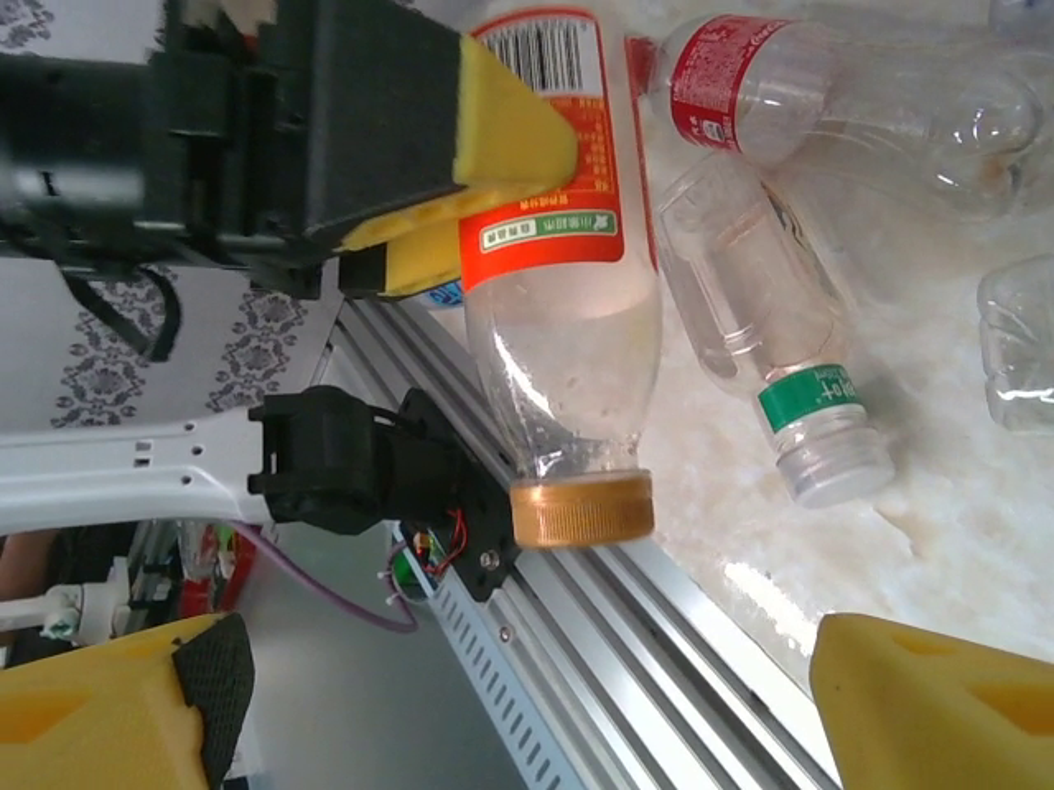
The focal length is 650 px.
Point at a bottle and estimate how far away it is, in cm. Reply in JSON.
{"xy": [557, 264], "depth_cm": 17.1}
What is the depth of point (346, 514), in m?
0.415
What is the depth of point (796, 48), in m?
0.280
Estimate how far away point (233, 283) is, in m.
0.660
